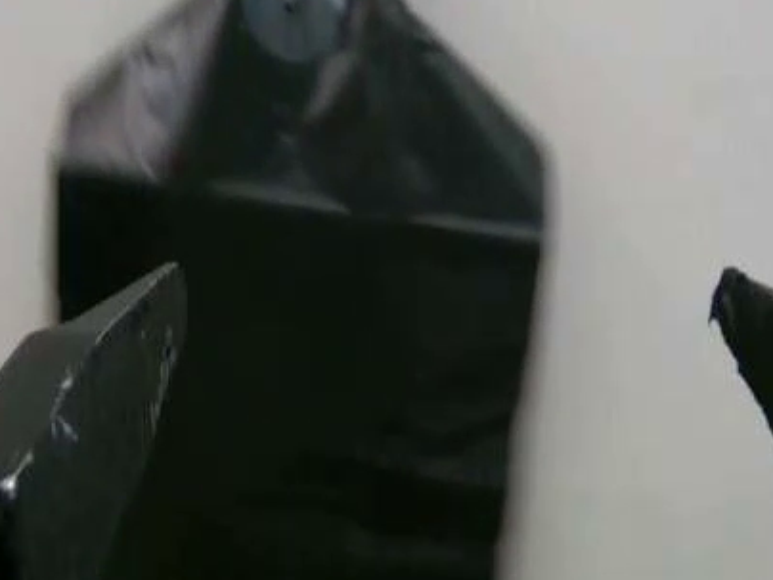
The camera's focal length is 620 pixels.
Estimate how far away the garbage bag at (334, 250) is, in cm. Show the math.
True size ~ 28.9 cm
Edge pixels: (58, 250), (542, 250)
Size in the image = 542 - 58 = 484 px
Distance from the camera = focal length * true size / size in the image = 620 * 28.9 / 484 = 37.0 cm
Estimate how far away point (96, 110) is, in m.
0.377
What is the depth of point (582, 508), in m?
0.421
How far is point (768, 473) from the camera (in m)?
0.403
